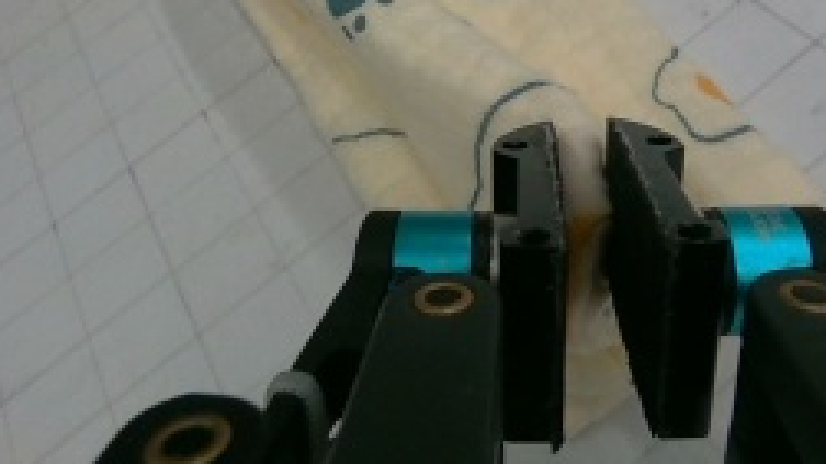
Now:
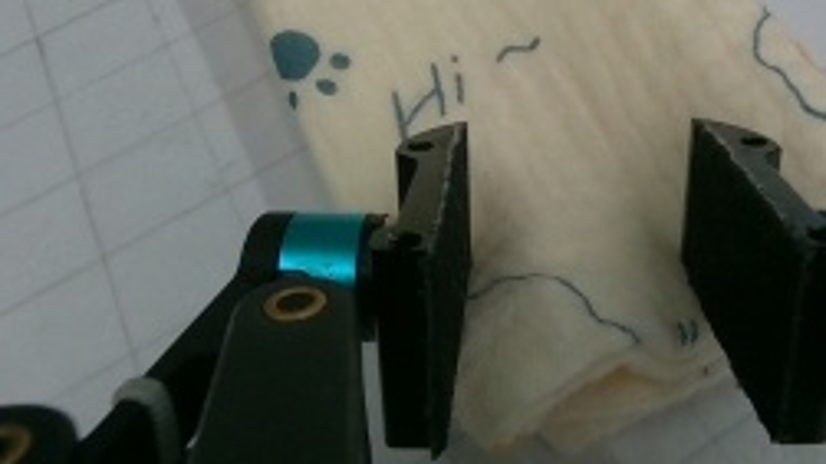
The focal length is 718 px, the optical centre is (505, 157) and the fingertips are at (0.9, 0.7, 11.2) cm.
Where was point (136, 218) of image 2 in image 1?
[220, 300]
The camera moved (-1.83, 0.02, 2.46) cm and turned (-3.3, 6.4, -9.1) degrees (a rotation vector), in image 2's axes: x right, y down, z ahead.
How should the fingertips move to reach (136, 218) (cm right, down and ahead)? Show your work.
In image 1: (220, 300)
Lens distortion: small
Without the rotation = (220, 300) rotated by (3.3, -6.4, 9.1) degrees = (108, 209)
Shift in x = 108 - 136 = -28 px
Pixels from centre = 108 - 505 = -397 px
Depth = (focal length · move right - pixels from centre · move ahead) / shift = (718 · (-1.83) - (-397) · 2.46) / (-28) = (-1313.94 - (-976.62)) / (-28) = -337.32 / (-28) = 12.0 cm
Right of the camera = (x - centre x) · depth / focal length = (136 - 505) · 12.0 / 718 = -6.2 cm
Down from the camera = (y - centre y) · depth / focal length = (218 - 157) · 12.0 / 718 = 1.0 cm
Offset = (right, down, depth) - fingertips = (-6.2, 1.0, 12.0) - (0.9, 0.7, 11.2) = (-7.1, 0.3, 0.8) cm
Between the fingers? no
